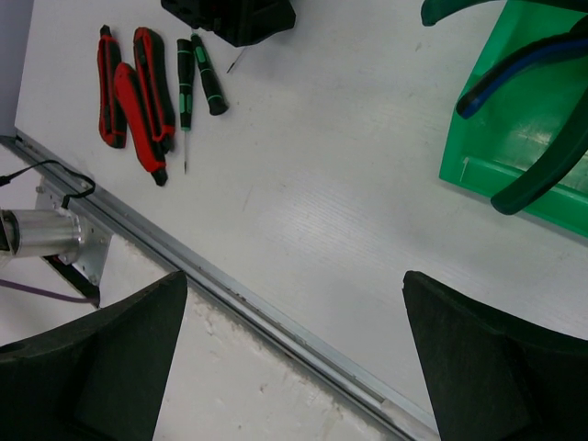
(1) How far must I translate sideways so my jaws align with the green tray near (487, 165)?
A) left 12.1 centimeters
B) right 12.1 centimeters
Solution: B) right 12.1 centimeters
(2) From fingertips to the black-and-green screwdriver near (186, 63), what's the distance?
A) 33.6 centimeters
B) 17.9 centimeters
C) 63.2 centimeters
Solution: A) 33.6 centimeters
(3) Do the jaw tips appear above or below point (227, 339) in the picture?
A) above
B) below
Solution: A) above
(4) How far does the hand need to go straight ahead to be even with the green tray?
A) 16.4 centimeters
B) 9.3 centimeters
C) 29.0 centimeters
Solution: B) 9.3 centimeters
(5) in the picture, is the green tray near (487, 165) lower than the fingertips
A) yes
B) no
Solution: B) no
